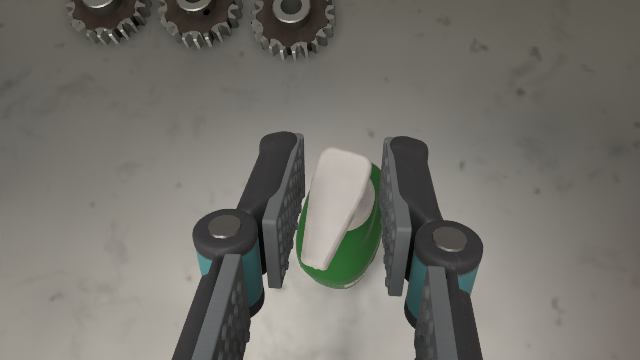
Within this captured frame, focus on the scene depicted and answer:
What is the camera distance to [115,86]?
385 mm

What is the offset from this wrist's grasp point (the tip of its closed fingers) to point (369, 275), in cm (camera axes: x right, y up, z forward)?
(3.0, -6.6, 19.4)

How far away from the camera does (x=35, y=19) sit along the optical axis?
40.8cm

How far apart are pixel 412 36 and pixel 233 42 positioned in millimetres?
154

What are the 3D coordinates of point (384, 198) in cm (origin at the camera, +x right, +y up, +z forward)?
(1.9, -0.5, 13.0)

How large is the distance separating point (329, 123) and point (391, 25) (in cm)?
10.4

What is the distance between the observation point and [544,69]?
1.205ft

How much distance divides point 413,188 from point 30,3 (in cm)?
44.7

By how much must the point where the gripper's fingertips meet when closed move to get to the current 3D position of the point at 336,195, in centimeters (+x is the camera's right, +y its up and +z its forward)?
(0.0, -0.2, 4.2)

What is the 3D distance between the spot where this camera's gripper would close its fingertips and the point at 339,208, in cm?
4.1

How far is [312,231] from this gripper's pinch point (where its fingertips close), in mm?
43

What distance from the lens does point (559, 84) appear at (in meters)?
0.363

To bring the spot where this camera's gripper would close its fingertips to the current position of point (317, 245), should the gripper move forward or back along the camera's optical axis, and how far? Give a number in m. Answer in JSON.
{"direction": "forward", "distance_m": 0.037}

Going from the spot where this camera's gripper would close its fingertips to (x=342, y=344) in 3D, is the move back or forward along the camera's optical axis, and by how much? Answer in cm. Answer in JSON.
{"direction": "forward", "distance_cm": 18.2}

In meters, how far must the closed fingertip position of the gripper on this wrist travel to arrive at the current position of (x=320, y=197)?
0.042

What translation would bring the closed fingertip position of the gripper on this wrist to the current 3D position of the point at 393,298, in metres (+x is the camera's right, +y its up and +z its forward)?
(0.047, -0.082, 0.188)

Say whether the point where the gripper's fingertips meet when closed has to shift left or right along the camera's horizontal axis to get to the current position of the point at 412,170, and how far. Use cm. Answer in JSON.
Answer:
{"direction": "right", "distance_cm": 1.9}

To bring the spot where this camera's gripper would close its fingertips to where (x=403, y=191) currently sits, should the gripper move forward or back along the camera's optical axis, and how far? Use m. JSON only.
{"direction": "back", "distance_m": 0.021}

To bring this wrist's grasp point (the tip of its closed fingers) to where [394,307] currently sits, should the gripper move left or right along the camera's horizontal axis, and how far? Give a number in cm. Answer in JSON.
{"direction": "right", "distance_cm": 4.7}

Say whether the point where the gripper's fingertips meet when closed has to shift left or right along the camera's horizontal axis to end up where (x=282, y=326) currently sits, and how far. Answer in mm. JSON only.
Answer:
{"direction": "left", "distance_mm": 33}
